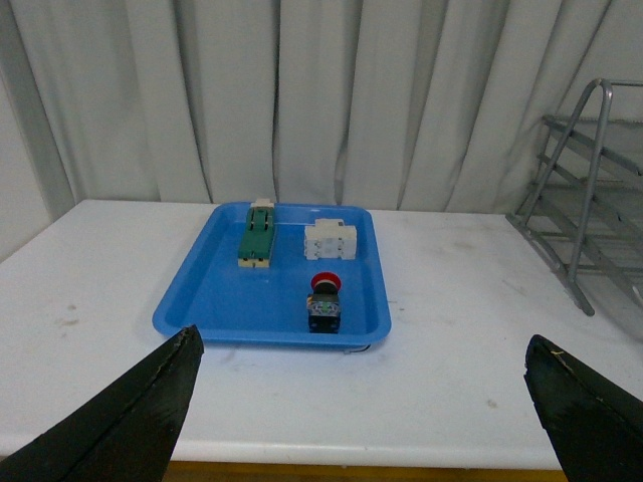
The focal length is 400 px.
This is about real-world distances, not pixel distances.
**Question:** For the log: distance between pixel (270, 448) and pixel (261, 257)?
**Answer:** around 0.271 m

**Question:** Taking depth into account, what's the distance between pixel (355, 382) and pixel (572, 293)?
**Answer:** around 0.348 m

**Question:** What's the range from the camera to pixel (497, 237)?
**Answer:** around 0.675 m

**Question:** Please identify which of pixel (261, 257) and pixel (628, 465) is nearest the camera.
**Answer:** pixel (628, 465)

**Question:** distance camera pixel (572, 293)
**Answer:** around 0.548 m

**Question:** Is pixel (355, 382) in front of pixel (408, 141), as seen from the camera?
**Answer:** yes

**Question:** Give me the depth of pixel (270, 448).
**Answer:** around 0.347 m

